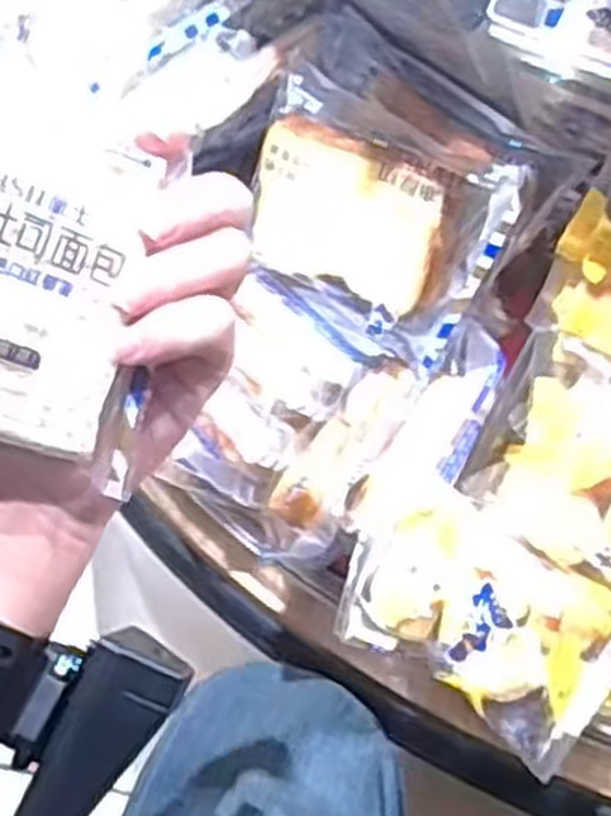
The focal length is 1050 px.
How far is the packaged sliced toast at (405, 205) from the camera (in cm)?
53.9
